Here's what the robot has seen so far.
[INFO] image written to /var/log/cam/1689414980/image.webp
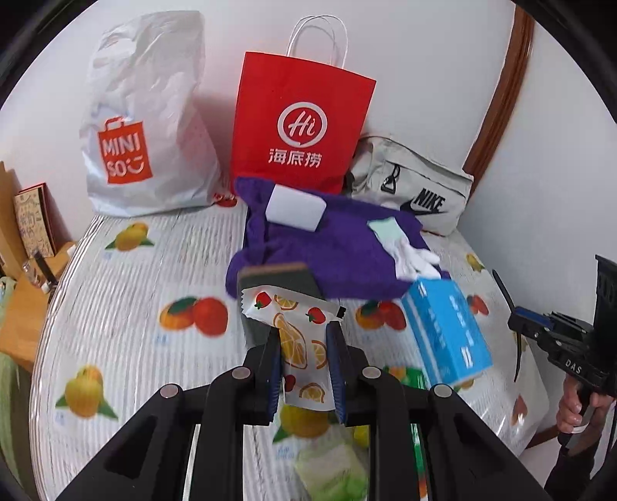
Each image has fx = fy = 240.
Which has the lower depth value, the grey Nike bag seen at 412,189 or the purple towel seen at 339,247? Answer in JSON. {"answer": "purple towel"}
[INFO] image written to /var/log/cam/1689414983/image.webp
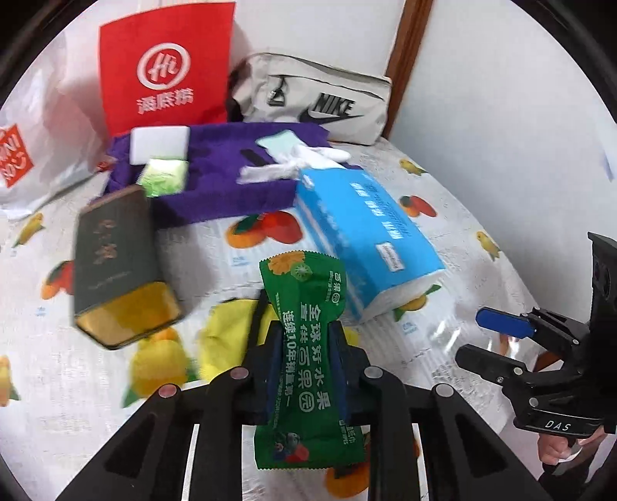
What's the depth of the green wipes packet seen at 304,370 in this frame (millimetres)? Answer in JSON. {"answer_mm": 108}
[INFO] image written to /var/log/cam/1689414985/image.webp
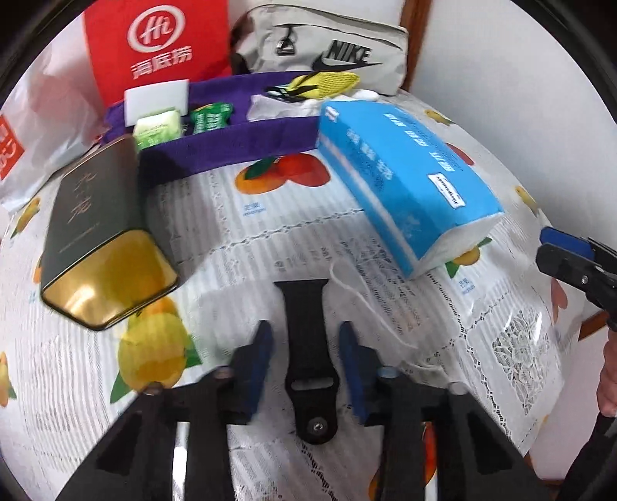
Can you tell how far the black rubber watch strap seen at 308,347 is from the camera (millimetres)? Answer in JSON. {"answer_mm": 123}
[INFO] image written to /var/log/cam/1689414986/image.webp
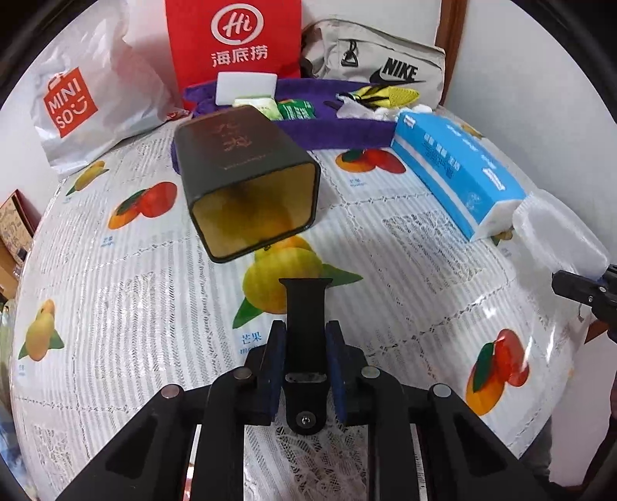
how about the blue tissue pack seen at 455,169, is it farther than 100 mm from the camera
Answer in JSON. {"answer": true}
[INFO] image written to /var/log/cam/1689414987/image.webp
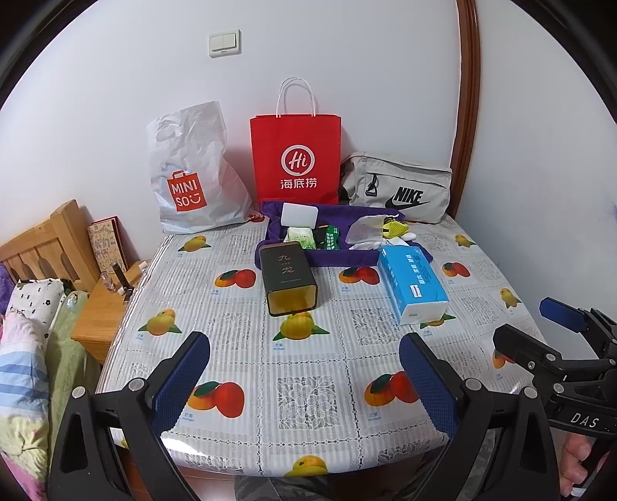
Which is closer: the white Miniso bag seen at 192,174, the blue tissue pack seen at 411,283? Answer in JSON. {"answer": "blue tissue pack"}
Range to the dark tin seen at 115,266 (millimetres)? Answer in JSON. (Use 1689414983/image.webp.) {"answer_mm": 121}
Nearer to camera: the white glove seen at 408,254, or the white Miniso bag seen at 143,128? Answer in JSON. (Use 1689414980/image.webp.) {"answer": "white Miniso bag"}
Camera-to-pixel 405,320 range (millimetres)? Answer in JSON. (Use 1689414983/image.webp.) {"answer_mm": 212}
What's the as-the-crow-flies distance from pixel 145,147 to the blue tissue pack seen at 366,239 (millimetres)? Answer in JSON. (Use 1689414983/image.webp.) {"answer_mm": 301}
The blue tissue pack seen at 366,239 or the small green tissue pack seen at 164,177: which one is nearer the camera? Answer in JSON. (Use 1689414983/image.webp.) {"answer": "blue tissue pack"}
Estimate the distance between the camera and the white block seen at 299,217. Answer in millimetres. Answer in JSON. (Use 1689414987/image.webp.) {"answer_mm": 549}
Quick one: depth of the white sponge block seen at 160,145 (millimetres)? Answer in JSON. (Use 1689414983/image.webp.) {"answer_mm": 245}
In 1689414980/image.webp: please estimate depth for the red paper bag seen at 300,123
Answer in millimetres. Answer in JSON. {"answer_mm": 347}
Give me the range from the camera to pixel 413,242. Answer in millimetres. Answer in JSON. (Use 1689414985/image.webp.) {"answer_mm": 131}
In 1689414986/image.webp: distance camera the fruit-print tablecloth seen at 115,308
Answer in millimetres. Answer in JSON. {"answer_mm": 134}
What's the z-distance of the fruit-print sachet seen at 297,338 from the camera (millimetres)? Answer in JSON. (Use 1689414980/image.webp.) {"answer_mm": 113}
